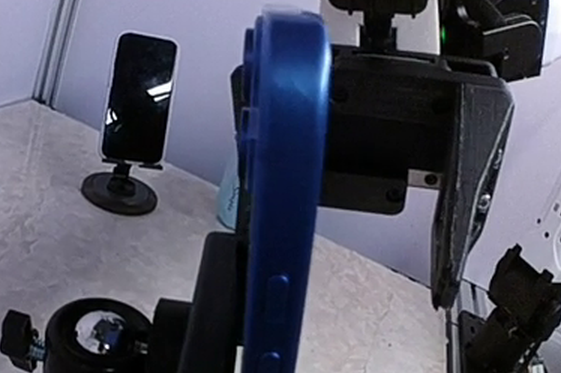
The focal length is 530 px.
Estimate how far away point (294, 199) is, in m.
0.064
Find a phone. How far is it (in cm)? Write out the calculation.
Position in the image: (146, 59)
Opposite edges: (130, 162), (149, 37)
Span in pixels = √((149 − 130)² + (162 − 37)²) = 126 px
True span ≈ 14.5 cm
Depth = focal length × true span ÷ span in pixels = 530 × 14.5 ÷ 126 = 61.0 cm
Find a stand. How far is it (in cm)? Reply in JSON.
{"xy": [119, 193], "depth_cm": 62.6}
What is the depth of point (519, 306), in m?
0.484
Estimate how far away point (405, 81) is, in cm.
17.4
